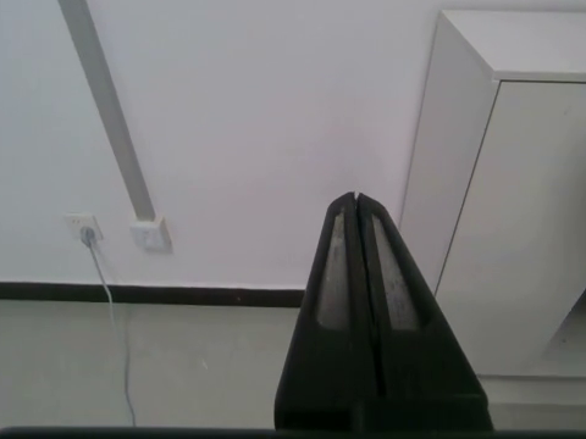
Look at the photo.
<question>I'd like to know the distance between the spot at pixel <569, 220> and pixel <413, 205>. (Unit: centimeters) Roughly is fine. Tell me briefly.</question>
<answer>My estimate is 25 centimeters.</answer>
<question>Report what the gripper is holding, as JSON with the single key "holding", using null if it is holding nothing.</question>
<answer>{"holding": null}</answer>
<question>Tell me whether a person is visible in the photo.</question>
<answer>No, there is no person visible in the photo.</answer>
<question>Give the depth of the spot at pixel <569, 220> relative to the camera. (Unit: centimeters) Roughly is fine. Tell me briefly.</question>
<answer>The camera is 45 centimeters from the spot at pixel <569, 220>.</answer>
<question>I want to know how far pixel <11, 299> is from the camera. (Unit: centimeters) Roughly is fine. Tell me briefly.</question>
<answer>About 105 centimeters.</answer>
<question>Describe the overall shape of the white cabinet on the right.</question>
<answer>The white cabinet is a rectangular box shape.</answer>
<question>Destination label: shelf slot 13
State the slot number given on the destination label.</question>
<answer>The slot number on the destination label is 13.</answer>
